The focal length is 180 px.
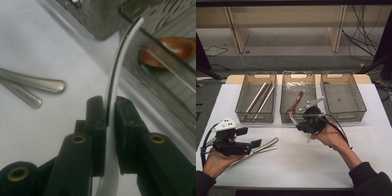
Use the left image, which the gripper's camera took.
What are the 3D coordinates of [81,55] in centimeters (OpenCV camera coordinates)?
(-2.2, -5.6, 23.3)

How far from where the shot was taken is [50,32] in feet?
0.831

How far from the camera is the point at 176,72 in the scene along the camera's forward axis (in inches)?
5.45

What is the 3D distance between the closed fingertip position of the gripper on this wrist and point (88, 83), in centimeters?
10.7

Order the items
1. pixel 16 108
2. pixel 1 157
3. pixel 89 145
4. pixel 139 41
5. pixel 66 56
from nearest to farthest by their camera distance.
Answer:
pixel 89 145 → pixel 139 41 → pixel 1 157 → pixel 16 108 → pixel 66 56

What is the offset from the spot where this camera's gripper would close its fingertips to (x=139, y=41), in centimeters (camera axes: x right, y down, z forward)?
(3.1, -5.5, 4.1)

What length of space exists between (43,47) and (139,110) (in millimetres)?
156

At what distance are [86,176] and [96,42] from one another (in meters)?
0.216

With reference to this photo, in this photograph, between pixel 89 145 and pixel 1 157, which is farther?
pixel 1 157

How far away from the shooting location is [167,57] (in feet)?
0.443

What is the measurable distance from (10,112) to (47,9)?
170 mm

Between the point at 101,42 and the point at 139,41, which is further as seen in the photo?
the point at 101,42

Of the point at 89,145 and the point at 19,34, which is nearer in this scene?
the point at 89,145

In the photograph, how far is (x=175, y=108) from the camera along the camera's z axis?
17.8 cm

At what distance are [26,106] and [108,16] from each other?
0.146 meters

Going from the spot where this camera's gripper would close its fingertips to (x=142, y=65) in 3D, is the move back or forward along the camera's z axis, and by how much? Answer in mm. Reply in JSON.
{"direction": "forward", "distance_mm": 67}

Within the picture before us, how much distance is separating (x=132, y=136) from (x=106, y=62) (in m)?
0.170

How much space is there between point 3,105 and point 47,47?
0.096 meters

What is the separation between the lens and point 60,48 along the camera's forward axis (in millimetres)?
241

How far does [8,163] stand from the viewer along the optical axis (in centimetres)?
18.7

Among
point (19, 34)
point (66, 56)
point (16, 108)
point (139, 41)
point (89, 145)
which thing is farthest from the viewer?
point (19, 34)

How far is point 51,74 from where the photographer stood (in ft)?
0.741

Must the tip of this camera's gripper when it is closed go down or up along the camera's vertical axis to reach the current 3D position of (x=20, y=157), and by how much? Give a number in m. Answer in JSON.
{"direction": "down", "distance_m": 0.058}

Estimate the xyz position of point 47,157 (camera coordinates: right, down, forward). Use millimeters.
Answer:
(-54, 63, 185)

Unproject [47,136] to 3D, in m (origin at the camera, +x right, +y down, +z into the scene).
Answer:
(-0.057, 0.042, 0.195)

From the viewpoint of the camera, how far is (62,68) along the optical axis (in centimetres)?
22.8

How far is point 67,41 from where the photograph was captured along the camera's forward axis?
244mm
